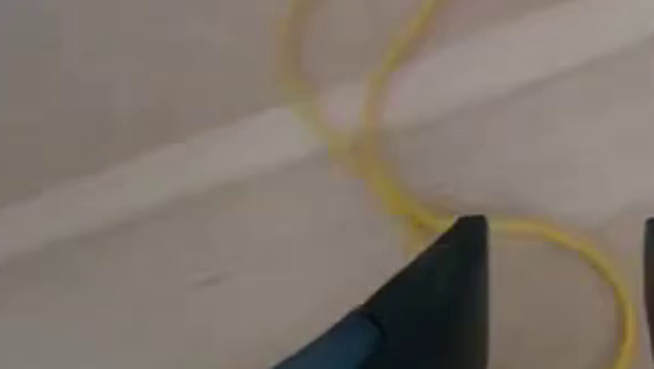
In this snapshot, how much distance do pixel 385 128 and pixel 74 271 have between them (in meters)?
0.06

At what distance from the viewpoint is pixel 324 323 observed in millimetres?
146

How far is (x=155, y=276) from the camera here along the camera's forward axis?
0.490 feet

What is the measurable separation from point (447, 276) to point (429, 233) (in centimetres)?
6.2

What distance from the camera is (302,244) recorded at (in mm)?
147

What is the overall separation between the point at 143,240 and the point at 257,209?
22mm

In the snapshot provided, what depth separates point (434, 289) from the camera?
0.08m

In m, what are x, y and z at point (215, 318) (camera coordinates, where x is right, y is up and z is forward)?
(-0.020, -0.025, 0.148)

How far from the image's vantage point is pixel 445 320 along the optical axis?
0.236 feet

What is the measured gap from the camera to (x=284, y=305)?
0.481 ft

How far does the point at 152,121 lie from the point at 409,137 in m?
0.05

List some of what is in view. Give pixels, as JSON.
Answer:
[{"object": "thin yellow rubber band", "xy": [371, 50]}]

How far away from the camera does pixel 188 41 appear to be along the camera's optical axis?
0.496ft

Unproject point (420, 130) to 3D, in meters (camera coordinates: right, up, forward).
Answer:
(0.019, 0.011, 0.146)

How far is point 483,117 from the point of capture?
0.474 feet
